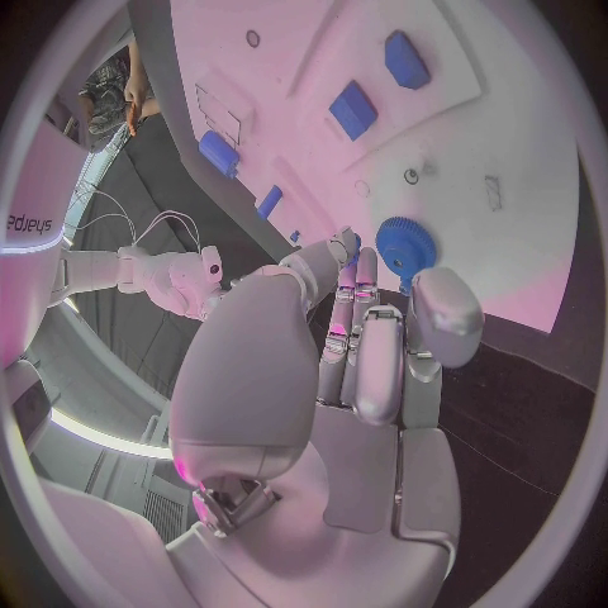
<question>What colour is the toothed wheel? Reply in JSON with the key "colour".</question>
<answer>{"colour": "blue"}</answer>
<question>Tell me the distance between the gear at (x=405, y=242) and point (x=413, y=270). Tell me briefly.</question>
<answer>Measured point to point, the gear at (x=405, y=242) and point (x=413, y=270) are 3 cm apart.</answer>
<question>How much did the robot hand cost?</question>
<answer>I can't tell the robot hand's cost from the photo.</answer>
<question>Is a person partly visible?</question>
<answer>Yes, part of a person can be seen at the upper left.</answer>
